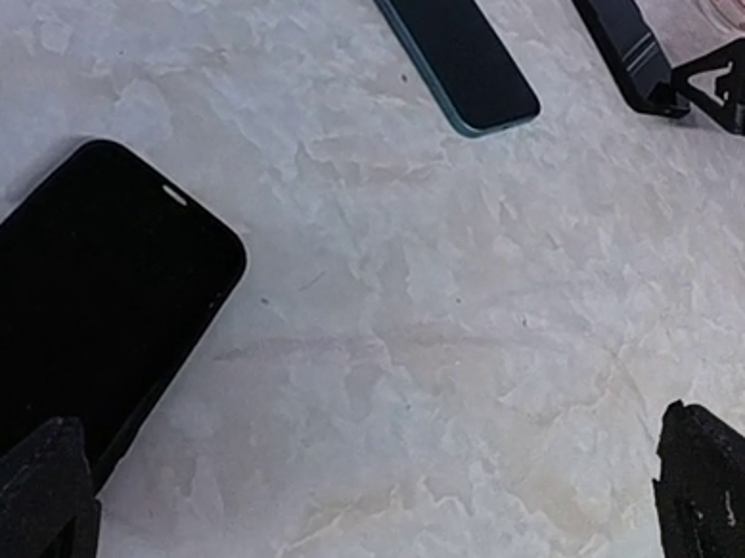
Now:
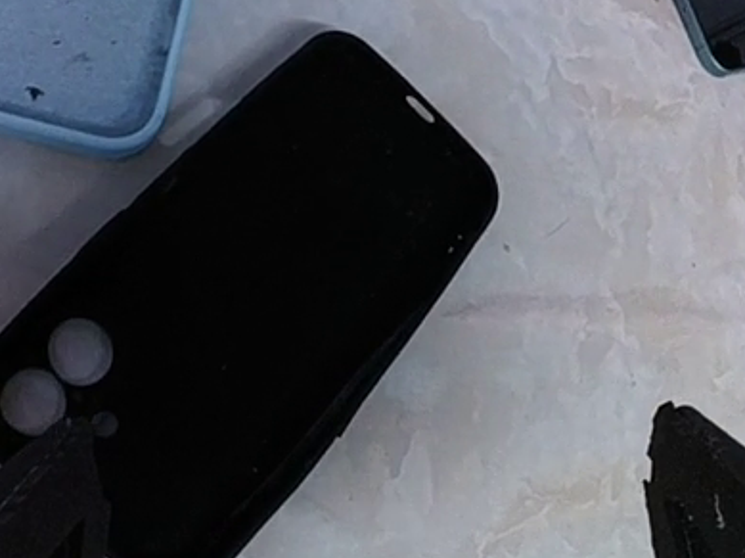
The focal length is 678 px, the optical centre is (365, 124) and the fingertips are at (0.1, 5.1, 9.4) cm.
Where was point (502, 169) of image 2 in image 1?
[253, 238]
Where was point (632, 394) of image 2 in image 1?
[409, 415]
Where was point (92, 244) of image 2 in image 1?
out of view
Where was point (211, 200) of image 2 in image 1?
[8, 277]
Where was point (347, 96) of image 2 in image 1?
[112, 190]
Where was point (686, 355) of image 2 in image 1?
[462, 379]
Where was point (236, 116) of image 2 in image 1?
[23, 210]
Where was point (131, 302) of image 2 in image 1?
out of view
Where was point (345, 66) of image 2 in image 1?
[111, 166]
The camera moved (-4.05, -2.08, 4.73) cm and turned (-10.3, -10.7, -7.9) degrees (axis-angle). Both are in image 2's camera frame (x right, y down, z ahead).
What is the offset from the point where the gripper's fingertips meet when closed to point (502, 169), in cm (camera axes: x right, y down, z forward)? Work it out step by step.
In image 1: (253, 238)
Lens distortion: small
Corrected for the turn = (253, 238) rotated by (10.3, 10.7, 7.9) degrees = (375, 107)
Disparity in x = 375 - 502 = -127 px
Pixels from centre = 375 - 365 = 10 px
Depth = (focal length * move right - pixels from centre * move ahead) / disparity = (678 * (-4.05) - 10 * 4.73) / (-127) = (-2745.9 - 47.3) / (-127) = -2793.2 / (-127) = 22.0 cm
Right of the camera = (x - centre x) * depth / focal length = (502 - 365) * 22.0 / 678 = 4.4 cm
Down from the camera = (y - centre y) * depth / focal length = (169 - 124) * 22.0 / 678 = 1.5 cm
From the fingertips = (right, down, depth) - fingertips = (4.4, 1.5, 22.0) - (0.1, 5.1, 9.4) = (4.3, -3.6, 12.6) cm
Between the fingers? no
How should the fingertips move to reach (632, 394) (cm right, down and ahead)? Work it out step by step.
In image 1: (409, 415)
Lens distortion: too large to triangulate
Depth by eye ≈ 20.7 cm
Right of the camera ≈ 9.1 cm
Down from the camera ≈ 9.2 cm
From the fingertips = (right, down, depth) - fingertips = (9.1, 9.2, 20.7) - (0.1, 5.1, 9.4) = (9.0, 4.1, 11.3) cm
Between the fingers? no
